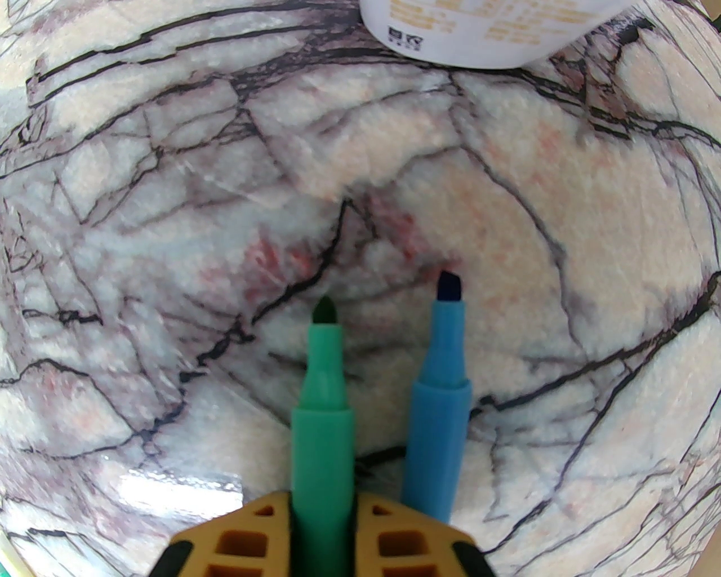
The Euclidean distance from the blue pen at column 439, row 406 to the uncapped green pen at column 322, row 394 measures 0.027 m.
A string stretched from point column 130, row 499 to point column 393, row 55 would measure 0.159 m.
From the lens, the blue pen at column 439, row 406 is about 0.081 m away.
The estimated depth of the uncapped green pen at column 322, row 394 from the camera is 0.081 m.
Point column 373, row 147 appears at a camera distance of 0.090 m.
